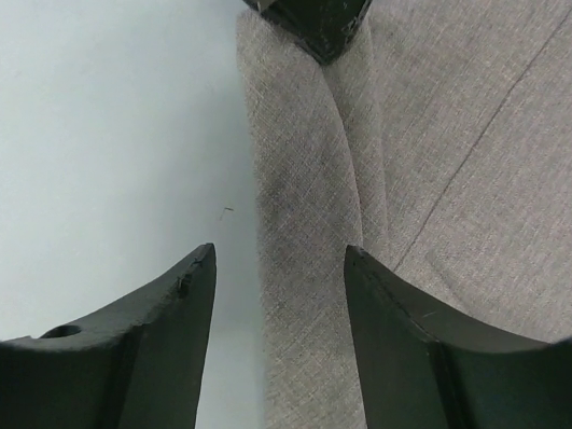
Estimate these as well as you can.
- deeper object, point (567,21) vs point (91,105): Point (567,21)
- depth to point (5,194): 172 mm
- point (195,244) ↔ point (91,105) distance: 74 mm
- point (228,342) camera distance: 196 mm
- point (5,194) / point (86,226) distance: 34 mm
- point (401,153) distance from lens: 207 mm
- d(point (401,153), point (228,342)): 121 mm
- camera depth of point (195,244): 191 mm
